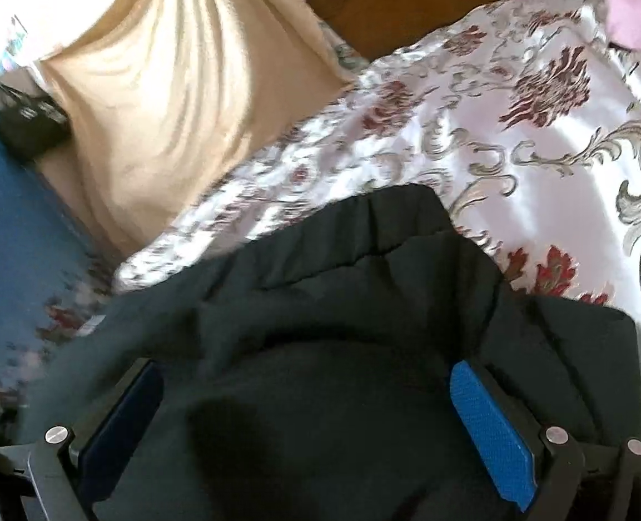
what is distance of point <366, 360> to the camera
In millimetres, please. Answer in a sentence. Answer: Its depth is about 134 mm.
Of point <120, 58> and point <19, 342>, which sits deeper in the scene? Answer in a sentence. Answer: I think point <120, 58>.
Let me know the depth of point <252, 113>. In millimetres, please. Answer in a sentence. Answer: It's roughly 1032 mm from the lens.
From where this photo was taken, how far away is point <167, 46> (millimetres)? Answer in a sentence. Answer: That's 1108 mm.
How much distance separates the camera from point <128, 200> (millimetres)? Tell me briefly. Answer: Roughly 1135 mm.
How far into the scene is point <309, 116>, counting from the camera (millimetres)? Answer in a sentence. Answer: It's about 1179 mm away.
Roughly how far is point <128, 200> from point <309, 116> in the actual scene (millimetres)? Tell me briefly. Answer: Around 752 mm, point to point.
